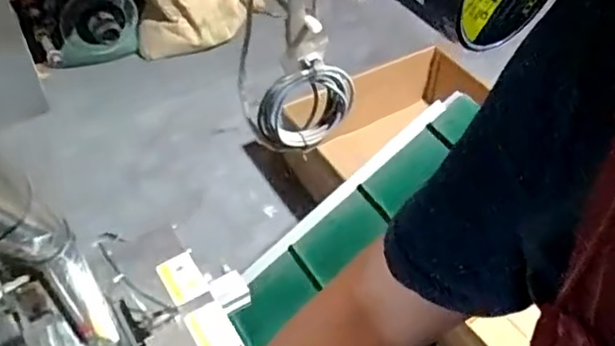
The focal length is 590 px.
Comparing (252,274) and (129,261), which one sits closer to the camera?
(129,261)

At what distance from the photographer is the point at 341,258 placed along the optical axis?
1.214m

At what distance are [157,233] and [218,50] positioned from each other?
1154mm

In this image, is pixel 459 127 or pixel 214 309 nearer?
pixel 214 309

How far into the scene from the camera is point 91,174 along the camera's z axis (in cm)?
156.6

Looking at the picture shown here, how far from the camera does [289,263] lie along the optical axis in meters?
1.173

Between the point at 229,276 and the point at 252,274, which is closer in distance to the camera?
the point at 229,276

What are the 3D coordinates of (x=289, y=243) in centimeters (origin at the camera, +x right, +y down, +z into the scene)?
(-3.6, 14.2, 118.0)

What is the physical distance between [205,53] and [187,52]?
6.1 centimetres

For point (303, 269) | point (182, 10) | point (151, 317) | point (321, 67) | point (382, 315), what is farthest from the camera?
point (182, 10)

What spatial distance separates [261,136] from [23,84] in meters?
0.203

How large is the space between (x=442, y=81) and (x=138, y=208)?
965mm

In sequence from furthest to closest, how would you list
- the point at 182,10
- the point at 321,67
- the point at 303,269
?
the point at 182,10, the point at 303,269, the point at 321,67

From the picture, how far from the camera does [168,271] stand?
39.80 inches

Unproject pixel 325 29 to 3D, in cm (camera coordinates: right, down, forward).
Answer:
(1.4, -11.0, 45.0)

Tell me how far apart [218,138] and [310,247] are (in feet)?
2.483

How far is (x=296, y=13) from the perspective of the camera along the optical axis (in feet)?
1.435

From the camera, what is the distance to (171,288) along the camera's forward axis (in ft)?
3.255

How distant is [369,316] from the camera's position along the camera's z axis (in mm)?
415

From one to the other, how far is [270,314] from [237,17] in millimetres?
1238

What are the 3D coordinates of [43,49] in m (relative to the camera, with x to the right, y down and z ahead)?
(-0.245, -0.115, 0.546)

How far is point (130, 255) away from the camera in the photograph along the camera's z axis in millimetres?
1022

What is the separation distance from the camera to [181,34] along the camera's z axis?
6.678 feet
